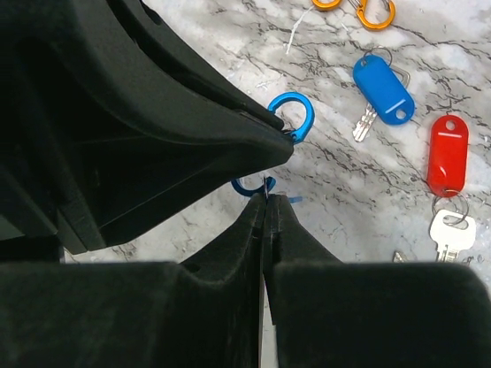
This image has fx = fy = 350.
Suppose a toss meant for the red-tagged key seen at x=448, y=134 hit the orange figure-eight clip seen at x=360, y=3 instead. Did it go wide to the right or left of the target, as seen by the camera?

left

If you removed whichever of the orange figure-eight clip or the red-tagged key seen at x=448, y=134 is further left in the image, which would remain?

the red-tagged key

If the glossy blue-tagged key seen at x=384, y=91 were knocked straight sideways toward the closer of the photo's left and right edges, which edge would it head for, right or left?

right

